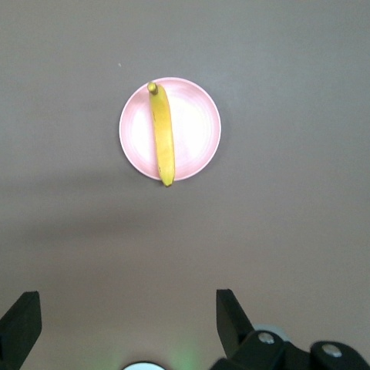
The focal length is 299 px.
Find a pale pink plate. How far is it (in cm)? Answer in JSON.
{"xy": [196, 124], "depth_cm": 58.6}
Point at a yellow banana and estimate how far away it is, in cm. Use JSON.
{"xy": [162, 134], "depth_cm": 55.8}
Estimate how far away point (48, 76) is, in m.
0.588
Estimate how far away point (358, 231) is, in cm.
62.8
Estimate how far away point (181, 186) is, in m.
0.622
